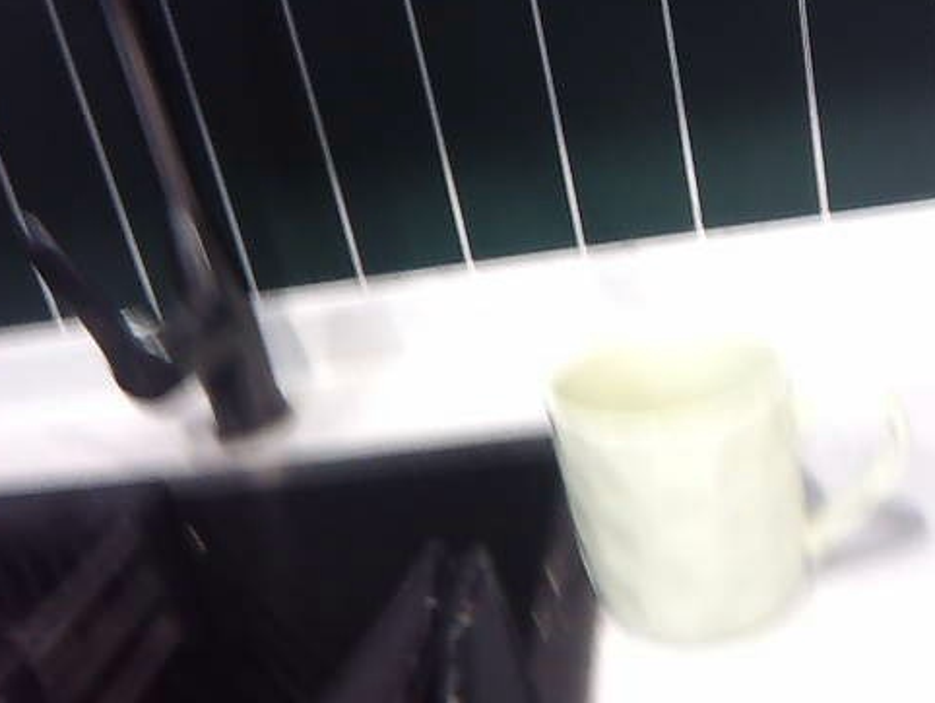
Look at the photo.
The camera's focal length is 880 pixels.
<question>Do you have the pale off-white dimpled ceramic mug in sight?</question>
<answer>yes</answer>
